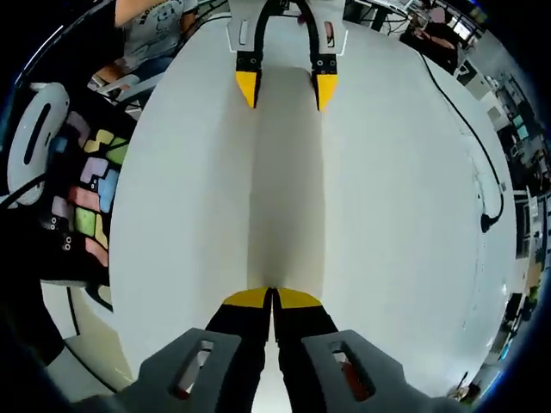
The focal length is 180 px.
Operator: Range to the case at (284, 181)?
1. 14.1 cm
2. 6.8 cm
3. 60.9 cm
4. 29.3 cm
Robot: 1. 14.1 cm
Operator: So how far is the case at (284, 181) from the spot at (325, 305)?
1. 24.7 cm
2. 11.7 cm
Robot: 2. 11.7 cm
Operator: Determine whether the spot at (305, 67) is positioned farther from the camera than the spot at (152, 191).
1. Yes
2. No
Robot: 1. Yes
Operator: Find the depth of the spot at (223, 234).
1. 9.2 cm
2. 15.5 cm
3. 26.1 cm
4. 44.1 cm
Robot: 2. 15.5 cm
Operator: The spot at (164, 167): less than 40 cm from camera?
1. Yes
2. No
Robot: 1. Yes
